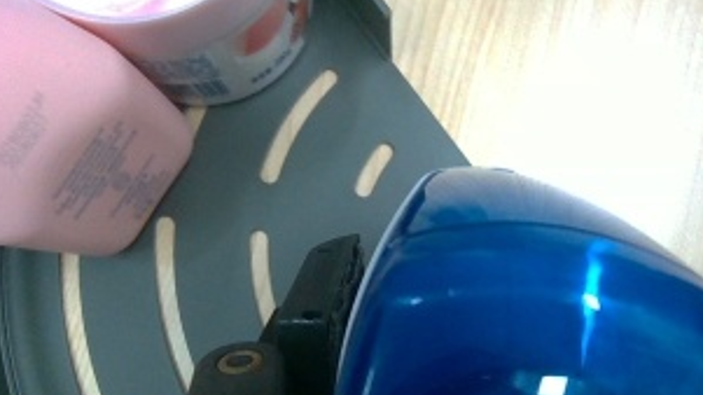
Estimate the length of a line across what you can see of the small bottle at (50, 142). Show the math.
Real span ≈ 7.1 cm
Edge pixels: (50, 12), (50, 248)
Apparent span = 248 - 12 = 236 px
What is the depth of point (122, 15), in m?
0.149
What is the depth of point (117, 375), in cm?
21.1
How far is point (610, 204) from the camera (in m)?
0.220
